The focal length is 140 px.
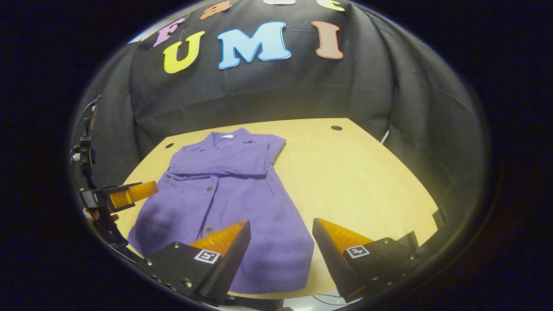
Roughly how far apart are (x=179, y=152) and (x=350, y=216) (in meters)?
0.601

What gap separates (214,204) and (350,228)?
11.37 inches

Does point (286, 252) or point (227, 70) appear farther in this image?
point (227, 70)

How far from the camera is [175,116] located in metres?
0.653

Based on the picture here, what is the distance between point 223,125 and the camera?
0.716m

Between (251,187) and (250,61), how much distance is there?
0.631 meters

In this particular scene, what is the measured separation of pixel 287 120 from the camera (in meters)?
0.704

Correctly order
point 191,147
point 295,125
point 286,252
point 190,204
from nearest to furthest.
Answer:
point 286,252
point 190,204
point 191,147
point 295,125

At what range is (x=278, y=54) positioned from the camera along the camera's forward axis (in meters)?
0.474

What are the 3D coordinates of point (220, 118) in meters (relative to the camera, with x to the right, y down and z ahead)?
(-0.308, -0.254, 0.688)

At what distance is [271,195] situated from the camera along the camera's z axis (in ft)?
0.932

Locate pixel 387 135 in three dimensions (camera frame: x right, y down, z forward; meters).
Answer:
(0.660, -0.160, 0.630)

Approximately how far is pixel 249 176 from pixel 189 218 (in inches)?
7.46

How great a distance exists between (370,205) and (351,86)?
675 millimetres

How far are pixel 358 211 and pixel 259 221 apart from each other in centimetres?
20.5

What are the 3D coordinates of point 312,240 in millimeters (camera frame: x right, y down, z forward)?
(62, 162, 201)

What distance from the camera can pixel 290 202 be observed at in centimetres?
26.9

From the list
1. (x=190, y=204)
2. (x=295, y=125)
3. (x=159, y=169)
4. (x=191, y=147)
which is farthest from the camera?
(x=295, y=125)

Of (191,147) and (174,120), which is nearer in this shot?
(191,147)

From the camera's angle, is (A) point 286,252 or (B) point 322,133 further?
(B) point 322,133

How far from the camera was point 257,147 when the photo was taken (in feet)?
1.376

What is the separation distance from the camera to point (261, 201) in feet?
0.893

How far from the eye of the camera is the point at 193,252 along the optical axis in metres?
0.061
